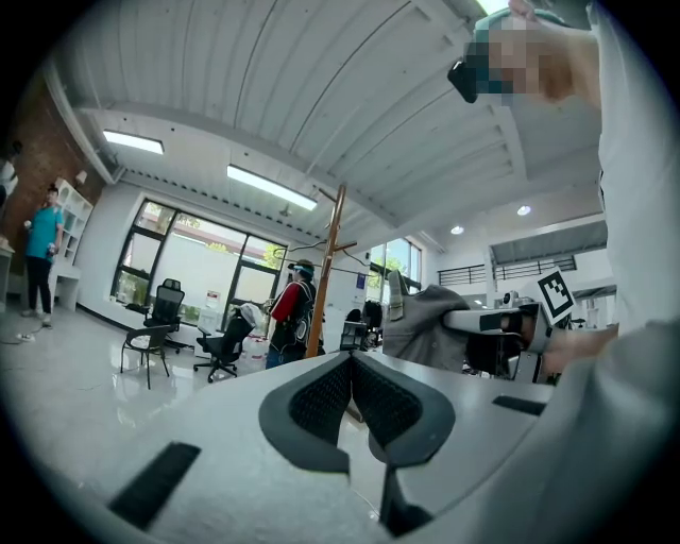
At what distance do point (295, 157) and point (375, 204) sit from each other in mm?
1351

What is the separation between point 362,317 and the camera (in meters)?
4.262

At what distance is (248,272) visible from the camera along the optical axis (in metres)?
3.291

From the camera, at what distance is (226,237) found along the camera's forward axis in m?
3.092

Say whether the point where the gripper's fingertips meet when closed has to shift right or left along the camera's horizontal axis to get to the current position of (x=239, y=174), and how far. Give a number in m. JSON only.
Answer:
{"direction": "left", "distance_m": 1.253}

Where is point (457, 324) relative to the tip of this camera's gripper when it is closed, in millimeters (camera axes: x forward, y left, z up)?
(68, -141, -15)

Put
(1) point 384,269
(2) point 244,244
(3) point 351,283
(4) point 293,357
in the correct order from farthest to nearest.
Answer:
(1) point 384,269
(3) point 351,283
(2) point 244,244
(4) point 293,357

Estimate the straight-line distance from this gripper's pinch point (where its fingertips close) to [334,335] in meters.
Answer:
3.461

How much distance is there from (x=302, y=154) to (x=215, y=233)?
2.717m

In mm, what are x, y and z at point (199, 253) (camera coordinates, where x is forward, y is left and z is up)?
(2752, 3076, 403)

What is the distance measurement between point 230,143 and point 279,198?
1307 millimetres

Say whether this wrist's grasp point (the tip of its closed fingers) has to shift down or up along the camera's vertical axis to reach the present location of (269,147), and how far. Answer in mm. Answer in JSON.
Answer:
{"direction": "up", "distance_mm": 1520}

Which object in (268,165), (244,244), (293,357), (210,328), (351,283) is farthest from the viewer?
(351,283)

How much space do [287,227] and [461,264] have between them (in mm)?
7024

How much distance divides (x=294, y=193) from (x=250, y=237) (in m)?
2.134

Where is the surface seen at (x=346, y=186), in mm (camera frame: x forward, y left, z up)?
(2116, -56, 1219)

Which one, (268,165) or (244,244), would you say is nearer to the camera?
(268,165)

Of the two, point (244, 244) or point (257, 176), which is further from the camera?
point (244, 244)

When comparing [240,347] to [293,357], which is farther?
[240,347]

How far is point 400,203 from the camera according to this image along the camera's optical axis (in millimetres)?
2323

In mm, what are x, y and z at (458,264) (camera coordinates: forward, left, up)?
(6260, -5151, 365)

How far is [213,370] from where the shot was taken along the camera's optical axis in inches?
64.15

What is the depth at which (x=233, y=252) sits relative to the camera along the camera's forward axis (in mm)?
3149

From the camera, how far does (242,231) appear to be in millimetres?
3298

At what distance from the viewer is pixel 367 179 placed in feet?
6.483

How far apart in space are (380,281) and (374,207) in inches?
131.08

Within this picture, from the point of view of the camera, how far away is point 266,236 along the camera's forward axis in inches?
137.04
